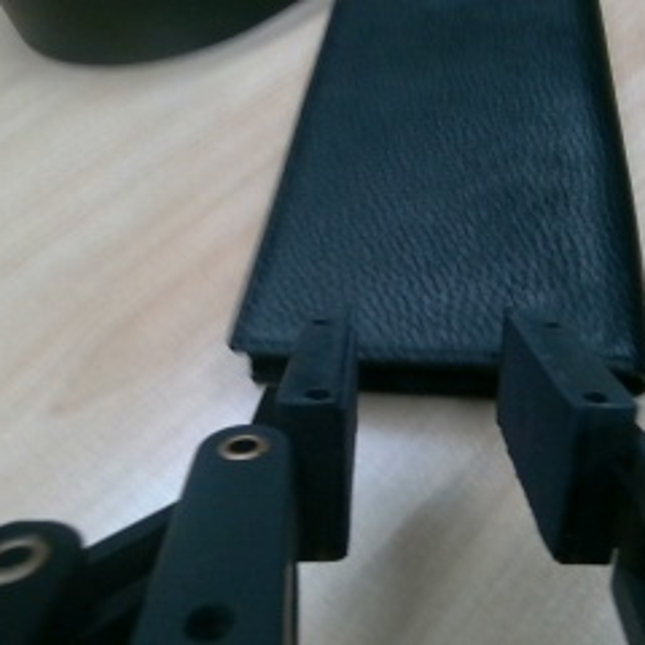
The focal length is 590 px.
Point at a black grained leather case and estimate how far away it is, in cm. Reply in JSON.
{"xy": [455, 210], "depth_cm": 16.0}
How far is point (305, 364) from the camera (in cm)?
8.3
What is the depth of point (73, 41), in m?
0.233
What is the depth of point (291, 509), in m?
0.062
